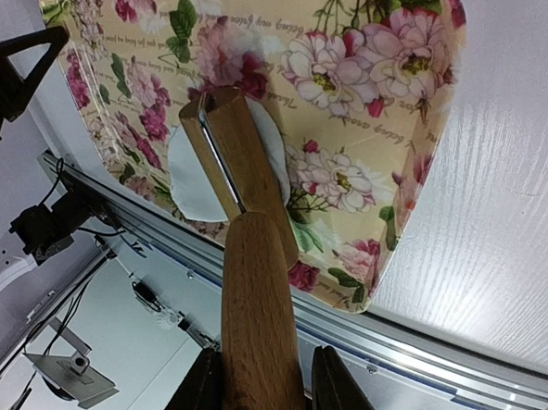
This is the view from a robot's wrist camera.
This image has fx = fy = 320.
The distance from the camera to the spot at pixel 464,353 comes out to 19.0cm.
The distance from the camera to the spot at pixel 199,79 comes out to 15.5cm.
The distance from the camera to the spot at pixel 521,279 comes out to 12.4cm.
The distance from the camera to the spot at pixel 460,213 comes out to 12.4cm.
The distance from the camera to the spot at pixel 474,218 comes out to 12.1cm.
